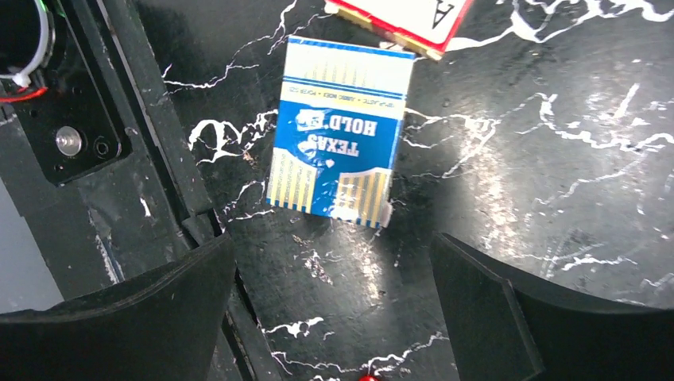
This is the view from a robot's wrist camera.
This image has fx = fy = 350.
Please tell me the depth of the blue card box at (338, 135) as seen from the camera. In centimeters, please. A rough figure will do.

18

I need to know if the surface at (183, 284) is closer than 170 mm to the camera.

Yes.

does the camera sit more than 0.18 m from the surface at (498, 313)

No.

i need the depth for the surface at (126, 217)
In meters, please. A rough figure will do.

0.24

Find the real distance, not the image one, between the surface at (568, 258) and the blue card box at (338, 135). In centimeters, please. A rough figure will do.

14

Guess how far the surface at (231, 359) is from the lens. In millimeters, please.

242

